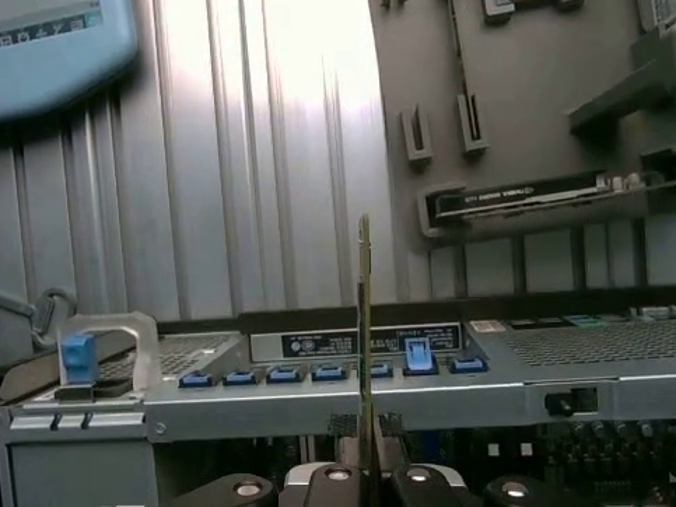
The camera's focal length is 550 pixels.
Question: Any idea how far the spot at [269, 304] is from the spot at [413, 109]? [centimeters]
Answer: 16.5

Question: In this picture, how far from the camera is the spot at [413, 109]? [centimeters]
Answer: 36.4

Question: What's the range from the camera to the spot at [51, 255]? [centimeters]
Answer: 40.5

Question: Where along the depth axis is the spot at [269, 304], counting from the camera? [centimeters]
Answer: 38.8

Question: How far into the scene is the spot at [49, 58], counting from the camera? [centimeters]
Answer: 36.4

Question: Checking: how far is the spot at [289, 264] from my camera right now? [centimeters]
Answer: 38.6

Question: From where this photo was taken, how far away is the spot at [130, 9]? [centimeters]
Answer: 36.6

